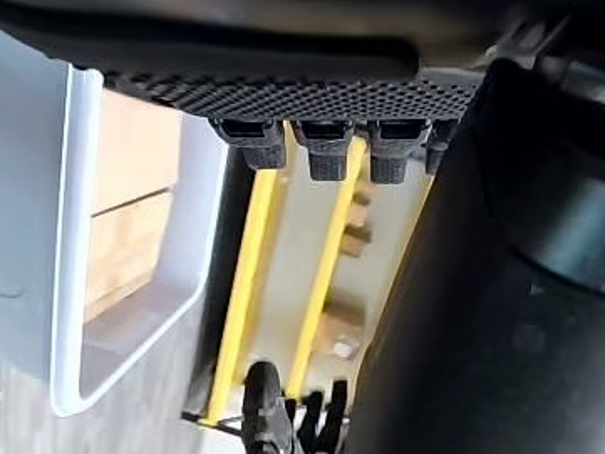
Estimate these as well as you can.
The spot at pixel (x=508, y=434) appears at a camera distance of 7.5cm.
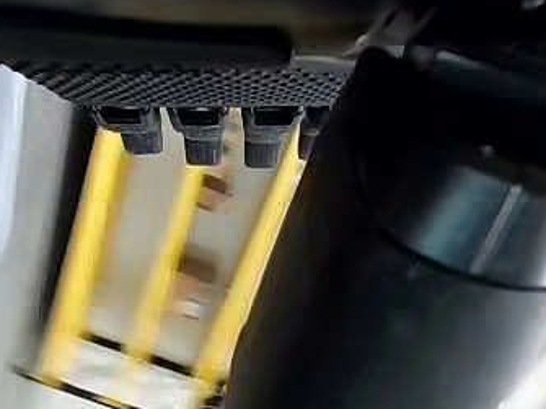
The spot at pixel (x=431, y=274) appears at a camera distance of 6.7cm.
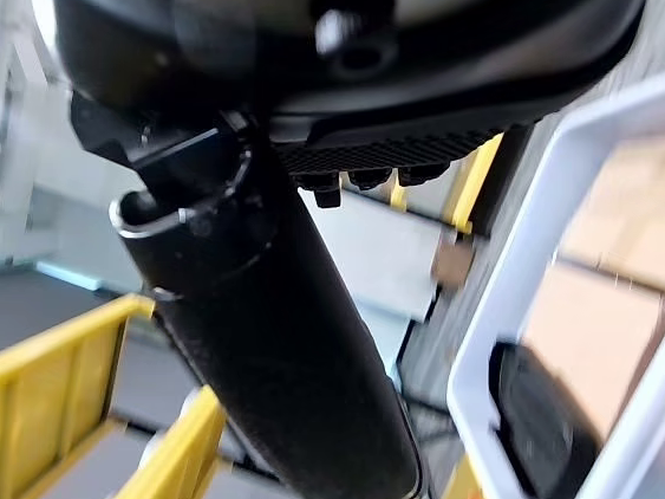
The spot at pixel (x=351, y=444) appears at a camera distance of 8.5cm.
